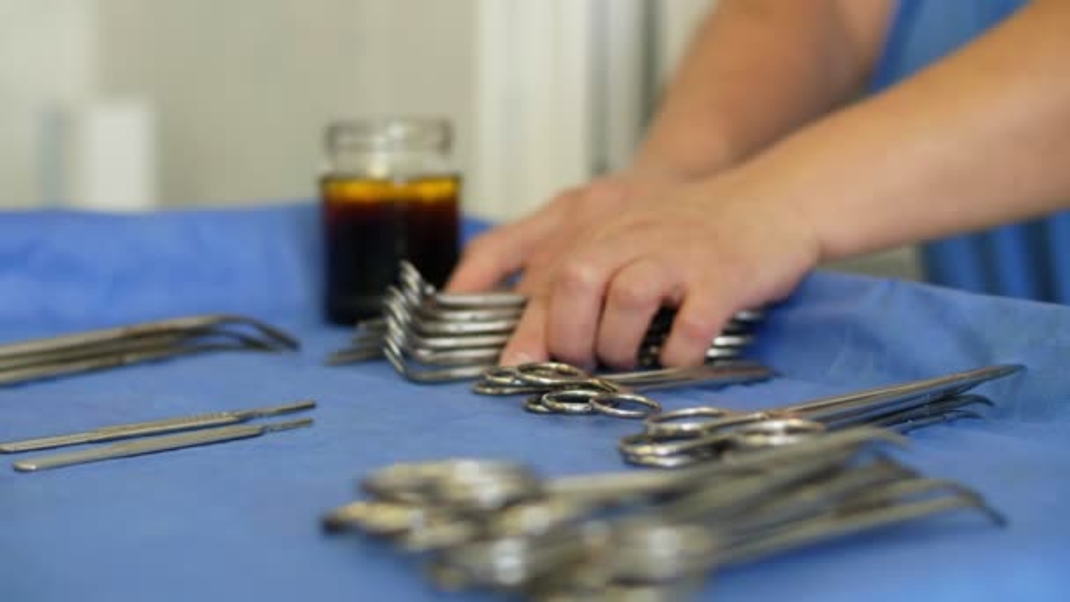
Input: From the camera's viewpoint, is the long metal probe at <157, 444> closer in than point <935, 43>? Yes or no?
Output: yes
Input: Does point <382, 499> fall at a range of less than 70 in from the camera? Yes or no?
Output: yes
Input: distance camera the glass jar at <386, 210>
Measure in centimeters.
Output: It's 123.4 cm away.
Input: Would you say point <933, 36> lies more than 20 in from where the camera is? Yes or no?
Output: yes
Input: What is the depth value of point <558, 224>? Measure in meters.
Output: 1.209 m, roughly.
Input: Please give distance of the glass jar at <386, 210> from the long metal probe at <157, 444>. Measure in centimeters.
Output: About 37.6 cm.
